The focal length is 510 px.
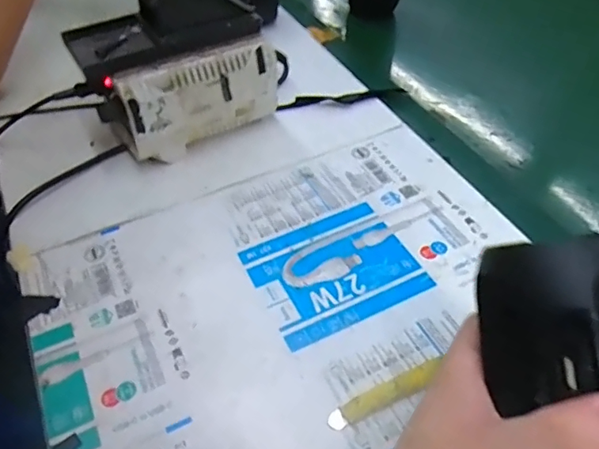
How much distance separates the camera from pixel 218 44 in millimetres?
433

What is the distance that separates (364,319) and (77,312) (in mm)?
210

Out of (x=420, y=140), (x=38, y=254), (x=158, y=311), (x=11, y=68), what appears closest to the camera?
(x=158, y=311)

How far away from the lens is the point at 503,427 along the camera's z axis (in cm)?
20.2

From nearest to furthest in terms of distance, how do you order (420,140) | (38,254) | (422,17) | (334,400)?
(334,400) → (38,254) → (420,140) → (422,17)

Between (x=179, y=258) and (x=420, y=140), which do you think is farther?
(x=420, y=140)

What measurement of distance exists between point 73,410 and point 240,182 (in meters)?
0.228

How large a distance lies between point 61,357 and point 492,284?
0.932 feet

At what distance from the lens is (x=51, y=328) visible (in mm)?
362

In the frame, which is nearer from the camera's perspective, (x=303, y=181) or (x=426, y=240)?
(x=426, y=240)

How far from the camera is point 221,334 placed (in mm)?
356

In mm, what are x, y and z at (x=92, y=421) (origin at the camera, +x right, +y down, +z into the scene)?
(-131, 125, 314)

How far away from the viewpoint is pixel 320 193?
44.5 centimetres

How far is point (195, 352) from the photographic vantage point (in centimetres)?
34.8

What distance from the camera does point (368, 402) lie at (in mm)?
319

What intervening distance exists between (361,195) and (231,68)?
0.515ft

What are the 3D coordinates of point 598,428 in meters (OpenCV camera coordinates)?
(0.104, 0.071, 0.183)

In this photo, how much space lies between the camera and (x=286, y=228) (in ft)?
1.376

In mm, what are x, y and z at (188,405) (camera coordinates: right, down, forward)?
(-71, 117, 323)

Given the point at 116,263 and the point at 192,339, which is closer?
the point at 192,339

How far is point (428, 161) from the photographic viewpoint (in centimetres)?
46.7

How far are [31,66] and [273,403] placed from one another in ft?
1.587

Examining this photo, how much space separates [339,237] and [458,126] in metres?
0.196
